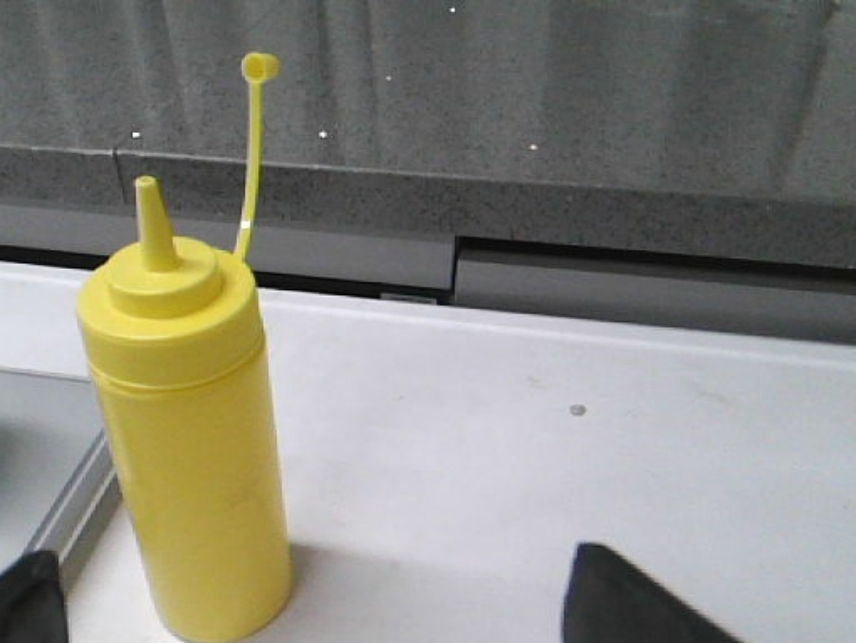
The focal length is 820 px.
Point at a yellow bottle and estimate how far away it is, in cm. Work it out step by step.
Location: (172, 326)
Opposite edges: (87, 353), (263, 348)
Apparent size = sqrt((263 - 87)^2 + (353 - 348)^2) = 176 px
True size ≈ 5.9 cm
Depth = focal length * true size / apparent size = 820 * 5.9 / 176 = 27.5 cm
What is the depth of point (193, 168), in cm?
53.1
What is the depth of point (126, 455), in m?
0.293
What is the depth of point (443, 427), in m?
0.461
